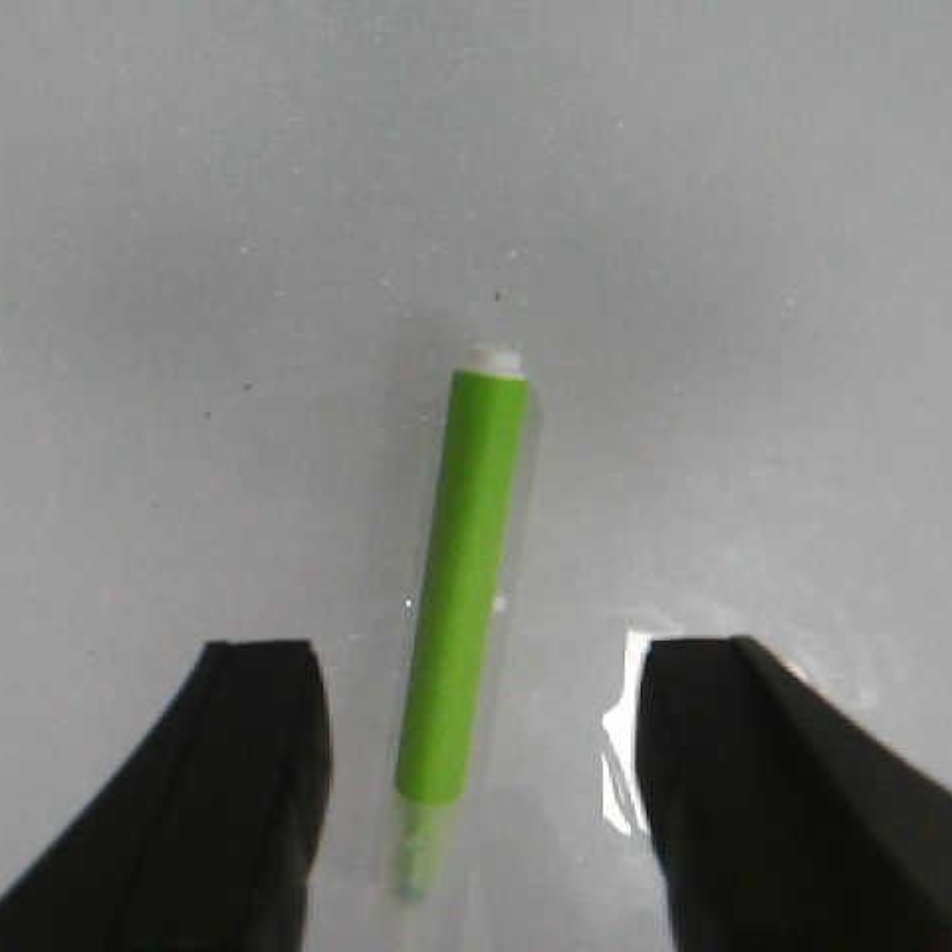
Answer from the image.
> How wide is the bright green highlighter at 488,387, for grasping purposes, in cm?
Roughly 1.5 cm.
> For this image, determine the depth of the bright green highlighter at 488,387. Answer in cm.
Roughly 19.9 cm.
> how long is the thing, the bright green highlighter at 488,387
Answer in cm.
Roughly 12.8 cm.
